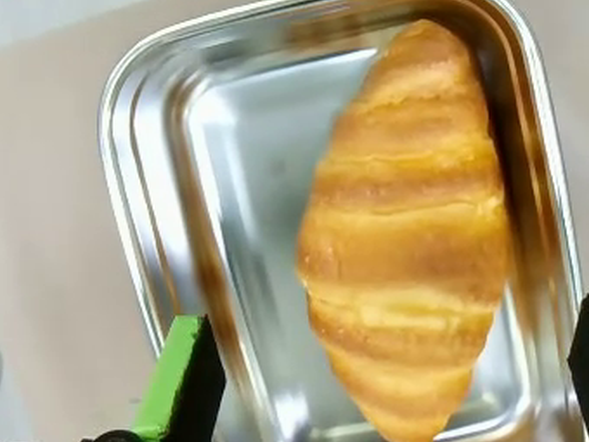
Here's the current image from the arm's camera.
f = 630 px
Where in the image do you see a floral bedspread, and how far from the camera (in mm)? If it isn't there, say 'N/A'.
N/A

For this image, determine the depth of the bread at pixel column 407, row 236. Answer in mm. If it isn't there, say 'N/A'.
It's roughly 181 millimeters from the lens.

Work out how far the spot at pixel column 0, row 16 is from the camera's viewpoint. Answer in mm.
Roughly 1146 millimeters from the viewpoint.

